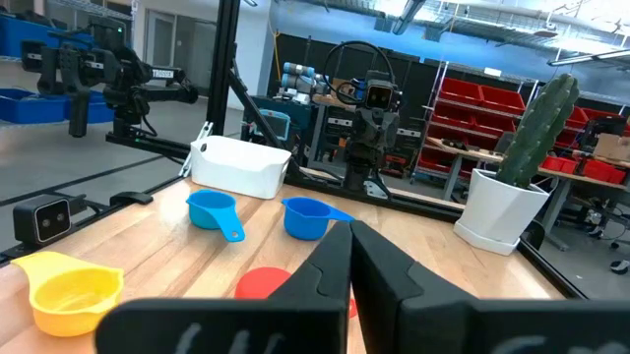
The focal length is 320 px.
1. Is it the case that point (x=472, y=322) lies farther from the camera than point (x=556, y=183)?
nope
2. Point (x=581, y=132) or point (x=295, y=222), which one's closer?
point (x=295, y=222)
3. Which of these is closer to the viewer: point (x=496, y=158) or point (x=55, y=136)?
point (x=496, y=158)
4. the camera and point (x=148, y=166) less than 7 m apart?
yep
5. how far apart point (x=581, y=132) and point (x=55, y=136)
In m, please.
5.87 m
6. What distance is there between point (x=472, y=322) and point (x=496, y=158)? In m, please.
3.41 m
